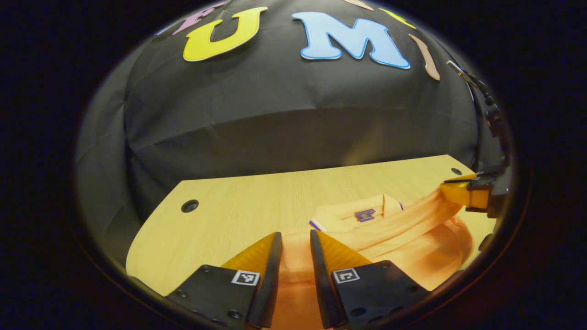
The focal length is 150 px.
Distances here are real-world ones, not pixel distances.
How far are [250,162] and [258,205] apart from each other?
0.542ft

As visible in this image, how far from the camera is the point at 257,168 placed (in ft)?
1.326

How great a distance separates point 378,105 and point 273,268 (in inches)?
17.58

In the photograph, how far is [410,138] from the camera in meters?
0.344

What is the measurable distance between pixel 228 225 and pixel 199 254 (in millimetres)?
87

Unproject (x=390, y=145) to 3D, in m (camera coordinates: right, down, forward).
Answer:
(0.295, -0.081, 0.372)

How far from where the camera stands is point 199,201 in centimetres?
29.1

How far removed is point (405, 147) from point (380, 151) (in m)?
0.097

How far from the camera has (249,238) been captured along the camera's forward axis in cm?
20.4

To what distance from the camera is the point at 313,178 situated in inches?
13.55

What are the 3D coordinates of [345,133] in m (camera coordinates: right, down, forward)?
(0.134, -0.105, 0.357)

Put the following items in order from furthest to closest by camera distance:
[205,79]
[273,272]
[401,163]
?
[401,163] → [205,79] → [273,272]

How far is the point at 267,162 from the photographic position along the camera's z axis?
39.5cm

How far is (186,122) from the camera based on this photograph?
33.6cm

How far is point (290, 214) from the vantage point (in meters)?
0.246

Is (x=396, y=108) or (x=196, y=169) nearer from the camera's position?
(x=396, y=108)

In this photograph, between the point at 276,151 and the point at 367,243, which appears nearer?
the point at 367,243

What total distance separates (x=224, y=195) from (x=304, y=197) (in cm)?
18.5

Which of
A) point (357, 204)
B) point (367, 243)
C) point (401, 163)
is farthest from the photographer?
point (401, 163)

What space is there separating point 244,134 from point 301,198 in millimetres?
233

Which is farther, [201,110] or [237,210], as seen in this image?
[201,110]

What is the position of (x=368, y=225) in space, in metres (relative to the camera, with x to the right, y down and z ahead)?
(0.113, 0.098, 0.188)

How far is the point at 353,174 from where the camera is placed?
0.336 metres
